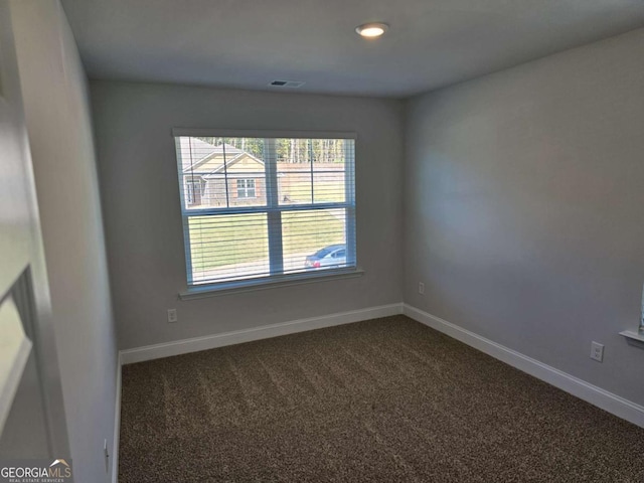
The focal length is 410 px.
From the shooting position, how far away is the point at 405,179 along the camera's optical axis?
4.32m

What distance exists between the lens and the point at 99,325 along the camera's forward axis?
6.61 ft

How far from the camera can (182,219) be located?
11.5 feet

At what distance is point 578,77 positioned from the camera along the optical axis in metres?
2.59

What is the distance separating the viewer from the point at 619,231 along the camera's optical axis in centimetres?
246

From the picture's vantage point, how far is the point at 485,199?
3.38m

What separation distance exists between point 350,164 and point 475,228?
1367 millimetres

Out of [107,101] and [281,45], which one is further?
[107,101]

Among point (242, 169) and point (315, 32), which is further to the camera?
point (242, 169)

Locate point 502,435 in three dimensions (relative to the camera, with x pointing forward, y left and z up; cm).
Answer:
(240, -107, -115)

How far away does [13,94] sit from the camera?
0.57 m

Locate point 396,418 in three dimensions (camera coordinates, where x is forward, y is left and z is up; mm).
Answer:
(2604, -481, -1134)

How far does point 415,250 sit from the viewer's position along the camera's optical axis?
4305 mm

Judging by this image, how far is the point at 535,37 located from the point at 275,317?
9.98ft

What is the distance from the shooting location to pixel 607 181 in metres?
2.50

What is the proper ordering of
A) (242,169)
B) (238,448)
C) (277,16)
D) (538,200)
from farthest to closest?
(242,169) → (538,200) → (238,448) → (277,16)

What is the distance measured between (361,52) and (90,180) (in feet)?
5.89

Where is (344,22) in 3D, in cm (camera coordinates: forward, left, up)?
(205, -11, 111)

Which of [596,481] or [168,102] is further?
[168,102]

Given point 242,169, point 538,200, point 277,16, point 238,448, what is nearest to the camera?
point 277,16

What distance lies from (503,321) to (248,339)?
2.28 metres

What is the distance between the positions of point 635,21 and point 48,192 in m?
2.82

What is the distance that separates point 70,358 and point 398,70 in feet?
9.10
